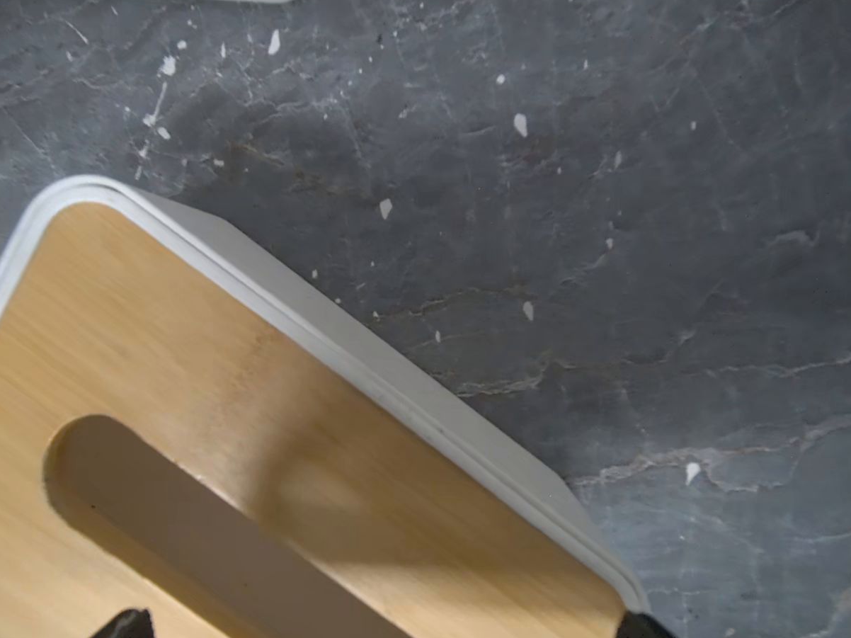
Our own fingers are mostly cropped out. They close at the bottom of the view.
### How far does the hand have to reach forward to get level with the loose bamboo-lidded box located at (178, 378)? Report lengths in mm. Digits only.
41

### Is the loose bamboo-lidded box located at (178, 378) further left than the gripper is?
Yes.

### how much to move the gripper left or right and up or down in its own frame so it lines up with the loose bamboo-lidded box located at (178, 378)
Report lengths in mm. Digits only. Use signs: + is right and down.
-54, -32

